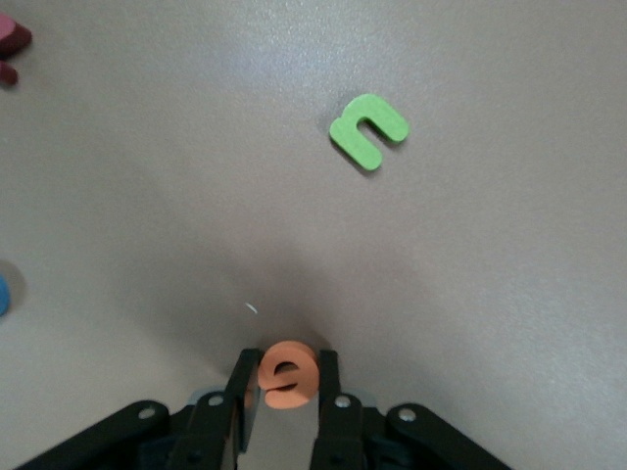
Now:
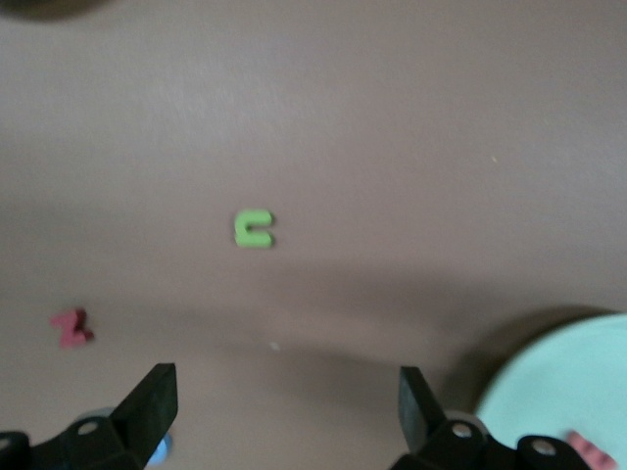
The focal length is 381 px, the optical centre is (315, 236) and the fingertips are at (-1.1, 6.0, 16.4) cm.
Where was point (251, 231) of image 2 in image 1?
[361, 131]
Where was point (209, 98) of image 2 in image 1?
out of view
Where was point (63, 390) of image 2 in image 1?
out of view
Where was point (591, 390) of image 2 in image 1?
out of view
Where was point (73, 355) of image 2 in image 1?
out of view
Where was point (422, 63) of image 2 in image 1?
out of view
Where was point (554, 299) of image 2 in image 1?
out of view
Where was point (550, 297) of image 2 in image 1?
out of view
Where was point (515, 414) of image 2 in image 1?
out of view
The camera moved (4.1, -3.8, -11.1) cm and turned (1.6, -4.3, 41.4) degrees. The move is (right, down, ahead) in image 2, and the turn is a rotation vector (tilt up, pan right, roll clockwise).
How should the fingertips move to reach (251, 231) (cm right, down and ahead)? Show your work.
Match in image 1: (361, 131)
Lens distortion: small
Corrected for the turn = (361, 131) rotated by (-1.6, 4.3, -41.4) degrees = (310, 127)
Disparity in y = 127 - 231 = -104 px
Pixels from centre = 127 - 236 = -109 px
Depth = (focal length * move down - pixels from centre * move ahead) / disparity = (381 * (-3.8) - (-109) * (-11.1)) / (-104) = (-1447.8 - 1209.9) / (-104) = -2657.7 / (-104) = 25.6 cm
Right of the camera = (x - centre x) * depth / focal length = (251 - 315) * 25.6 / 381 = -4.3 cm
Down from the camera = (y - centre y) * depth / focal length = (231 - 236) * 25.6 / 381 = -0.3 cm
From the fingertips = (right, down, depth) - fingertips = (-4.3, -0.3, 25.6) - (-1.1, 6.0, 16.4) = (-3.2, -6.3, 9.2) cm
Between the fingers? no
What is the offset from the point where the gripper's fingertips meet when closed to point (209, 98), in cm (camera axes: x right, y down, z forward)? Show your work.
Match in image 1: out of view, so can't triangulate
Depth by eye ≈ 25.0 cm
Right of the camera ≈ -7.1 cm
Down from the camera ≈ -9.2 cm
From the fingertips = (right, down, depth) - fingertips = (-7.1, -9.2, 25.0) - (-1.1, 6.0, 16.4) = (-6.0, -15.2, 8.6) cm
Between the fingers? no
